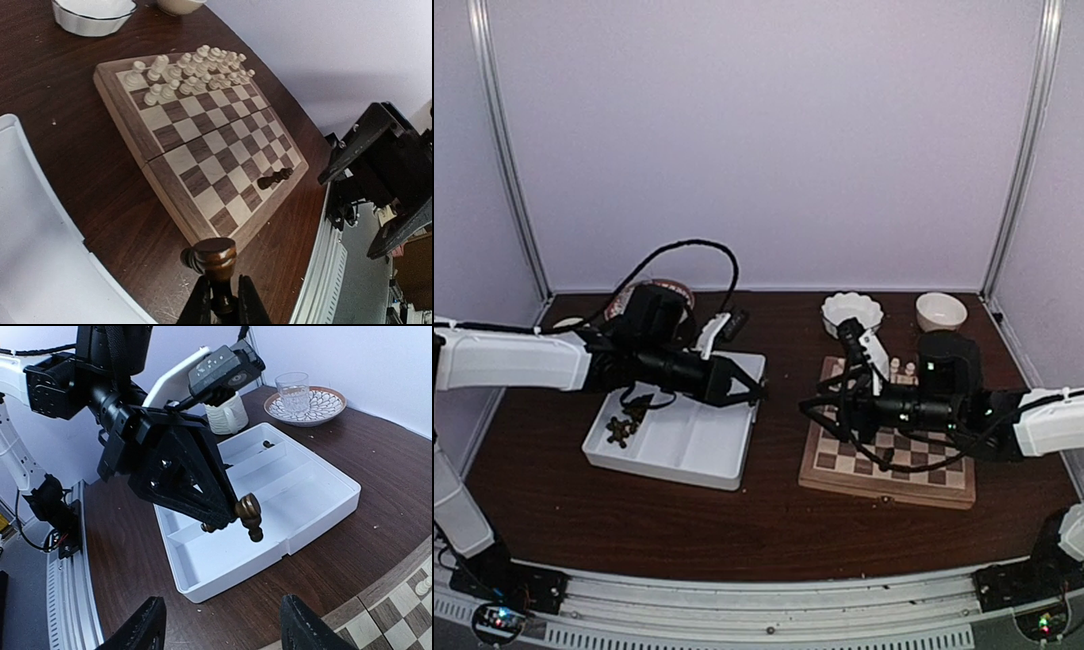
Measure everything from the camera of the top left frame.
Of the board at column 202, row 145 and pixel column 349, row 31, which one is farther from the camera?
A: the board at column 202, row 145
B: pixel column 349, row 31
B
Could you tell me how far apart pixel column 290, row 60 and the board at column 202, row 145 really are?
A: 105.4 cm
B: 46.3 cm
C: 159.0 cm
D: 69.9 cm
B
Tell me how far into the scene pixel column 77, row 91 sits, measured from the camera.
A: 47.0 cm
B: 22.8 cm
B
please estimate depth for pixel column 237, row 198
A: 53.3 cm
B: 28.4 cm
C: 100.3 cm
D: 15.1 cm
B
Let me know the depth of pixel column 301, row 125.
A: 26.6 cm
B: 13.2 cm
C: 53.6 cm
C
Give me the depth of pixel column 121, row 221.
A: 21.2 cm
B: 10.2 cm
A
